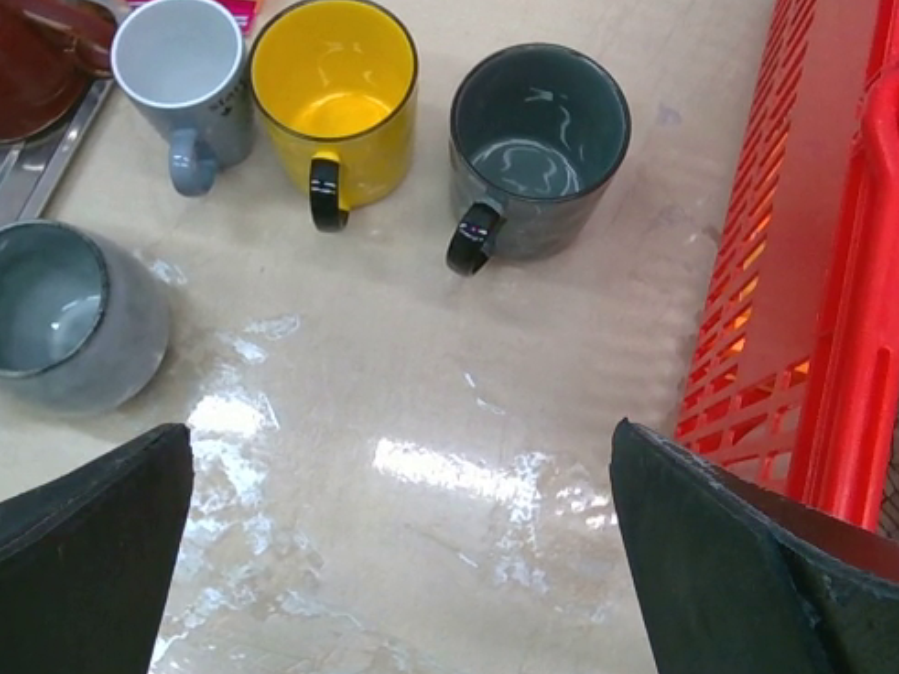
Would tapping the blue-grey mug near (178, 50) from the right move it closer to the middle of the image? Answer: no
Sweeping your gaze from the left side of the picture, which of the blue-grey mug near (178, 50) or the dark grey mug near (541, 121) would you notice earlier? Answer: the blue-grey mug
